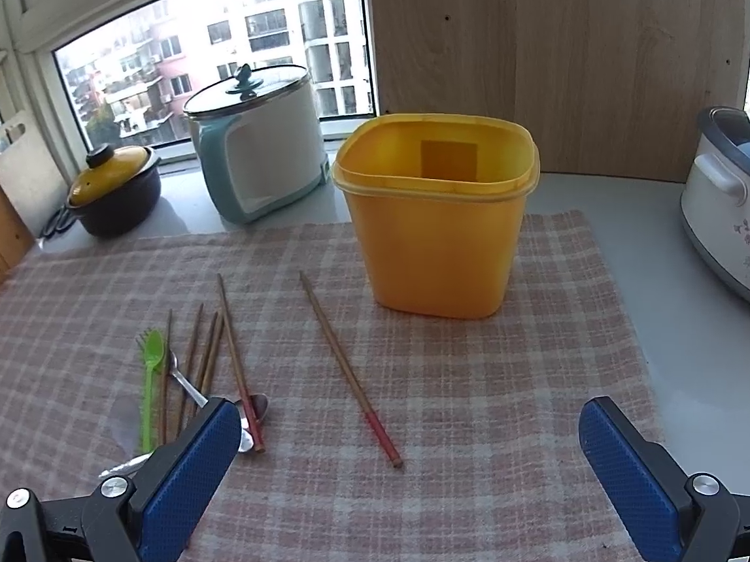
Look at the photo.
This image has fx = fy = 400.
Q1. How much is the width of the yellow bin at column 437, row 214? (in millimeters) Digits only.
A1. 120

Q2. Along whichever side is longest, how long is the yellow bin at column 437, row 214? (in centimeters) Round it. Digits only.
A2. 17

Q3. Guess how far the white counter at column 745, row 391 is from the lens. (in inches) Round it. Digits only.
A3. 10

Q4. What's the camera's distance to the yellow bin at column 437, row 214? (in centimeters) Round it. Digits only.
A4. 26

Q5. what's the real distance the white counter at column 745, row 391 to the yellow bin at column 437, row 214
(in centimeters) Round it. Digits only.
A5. 32

